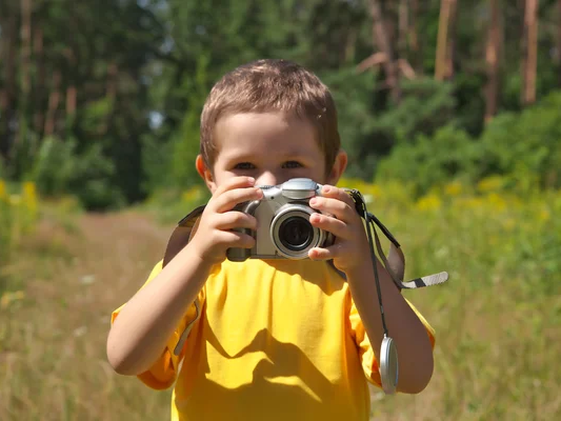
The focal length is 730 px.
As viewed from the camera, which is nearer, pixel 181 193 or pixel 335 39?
pixel 181 193

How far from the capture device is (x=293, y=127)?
4.77 ft

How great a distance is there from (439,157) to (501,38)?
576 inches

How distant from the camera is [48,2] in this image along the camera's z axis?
89.5 ft

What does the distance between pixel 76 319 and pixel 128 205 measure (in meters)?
27.9

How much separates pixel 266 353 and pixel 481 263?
3.55 metres

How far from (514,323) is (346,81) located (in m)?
15.8

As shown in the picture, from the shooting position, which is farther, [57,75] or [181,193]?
[57,75]

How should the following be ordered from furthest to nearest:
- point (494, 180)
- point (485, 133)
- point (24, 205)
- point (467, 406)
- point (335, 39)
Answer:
point (335, 39)
point (485, 133)
point (494, 180)
point (24, 205)
point (467, 406)

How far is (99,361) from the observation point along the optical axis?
10.0ft

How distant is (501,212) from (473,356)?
360 cm

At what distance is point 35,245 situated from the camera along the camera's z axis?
677cm

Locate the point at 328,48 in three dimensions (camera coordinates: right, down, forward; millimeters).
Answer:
(1655, -5520, 25054)

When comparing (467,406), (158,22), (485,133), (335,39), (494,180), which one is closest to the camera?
(467,406)

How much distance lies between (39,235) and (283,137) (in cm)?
632

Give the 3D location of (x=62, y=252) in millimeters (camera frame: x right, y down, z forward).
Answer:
(-2077, 396, 7035)

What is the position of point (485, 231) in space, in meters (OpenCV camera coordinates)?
(1.54, 0.15, 5.48)

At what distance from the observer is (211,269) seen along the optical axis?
1.39 meters

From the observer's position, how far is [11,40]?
26.1 meters

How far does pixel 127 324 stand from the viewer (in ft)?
4.67

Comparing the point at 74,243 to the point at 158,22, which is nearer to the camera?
the point at 74,243

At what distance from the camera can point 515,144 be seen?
12412 millimetres

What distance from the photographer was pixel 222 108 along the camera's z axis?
1502 mm
